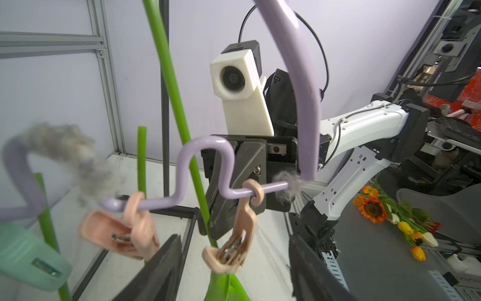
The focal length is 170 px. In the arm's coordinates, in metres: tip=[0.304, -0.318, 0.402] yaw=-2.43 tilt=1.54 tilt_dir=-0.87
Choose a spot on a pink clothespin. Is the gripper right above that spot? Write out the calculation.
Pink clothespin: at (224, 260)
Where the gripper would land: (234, 254)
Offset right in the image ≈ -0.005 m
Offset up in the image ≈ 0.000 m
Image right, in the arm's axes = (cos(yaw), sin(yaw)) = (cos(-2.43), sin(-2.43)) = (-0.757, -0.653)
Image up, in the arm's axes = (-sin(yaw), cos(yaw)) = (0.653, -0.757)
Move = offset right · image right + offset up · image up = -0.005 · (-0.757, -0.653) + 0.000 · (0.653, -0.757) = (0.004, 0.003) m
New position = tip + move = (0.304, -0.318) + (0.004, 0.003) = (0.308, -0.315) m
Length of the move = √(0.004² + 0.003²) = 0.005 m
Lined up (within 0.02 m)? 0.005 < 0.02, so yes
